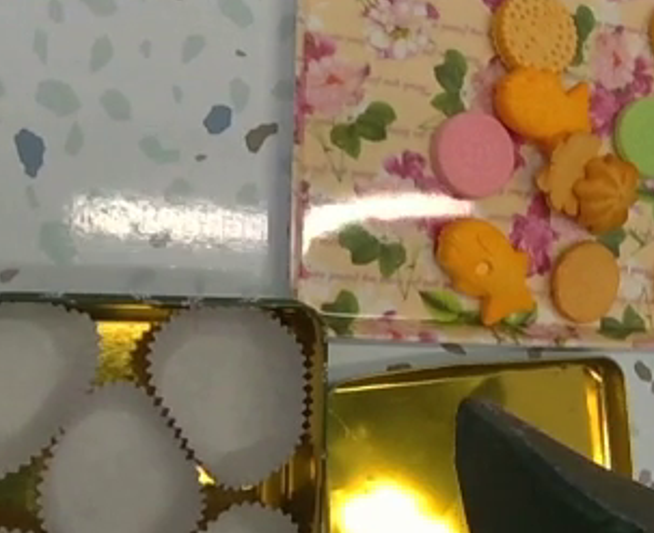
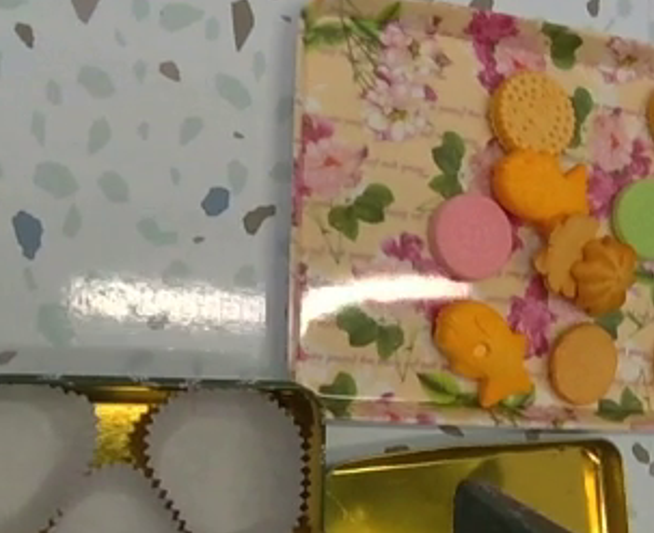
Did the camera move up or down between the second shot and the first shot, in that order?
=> down
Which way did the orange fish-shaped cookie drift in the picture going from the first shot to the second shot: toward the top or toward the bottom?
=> toward the bottom
